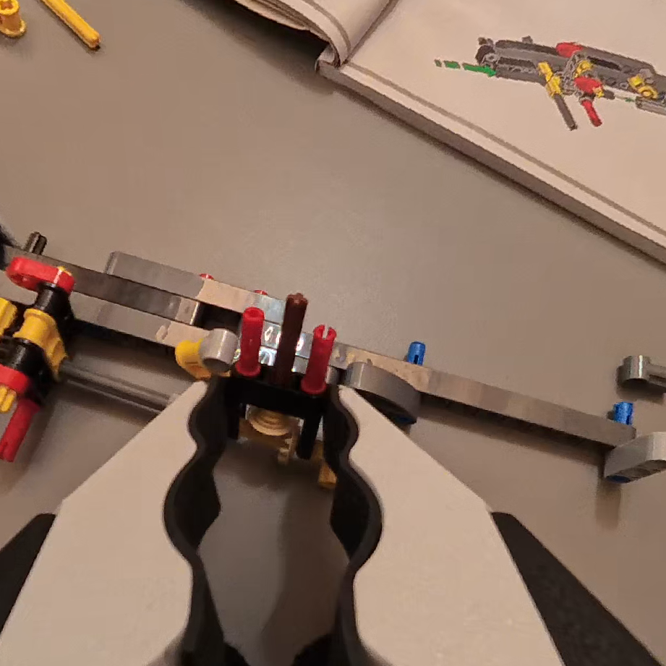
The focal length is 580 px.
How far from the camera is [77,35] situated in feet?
0.694

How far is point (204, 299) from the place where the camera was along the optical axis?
165mm

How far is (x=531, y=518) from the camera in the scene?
0.162 metres

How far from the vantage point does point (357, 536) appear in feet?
0.329

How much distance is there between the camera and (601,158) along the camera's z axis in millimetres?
226

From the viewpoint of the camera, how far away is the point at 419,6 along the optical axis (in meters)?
0.243

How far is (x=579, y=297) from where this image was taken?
202 millimetres

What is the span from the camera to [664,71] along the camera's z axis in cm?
25.2
